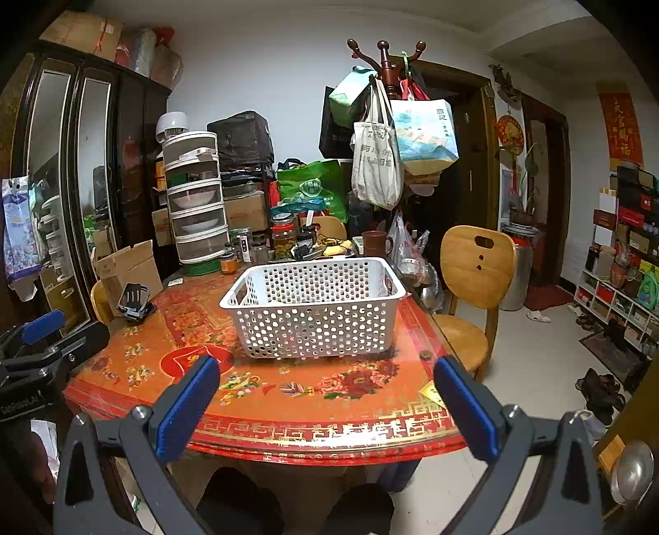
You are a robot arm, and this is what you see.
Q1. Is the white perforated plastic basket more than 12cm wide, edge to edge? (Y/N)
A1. Y

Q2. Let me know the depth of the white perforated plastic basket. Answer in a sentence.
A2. I'd estimate 39.0cm.

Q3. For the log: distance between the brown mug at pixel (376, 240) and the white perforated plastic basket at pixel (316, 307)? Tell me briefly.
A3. About 54.5cm.

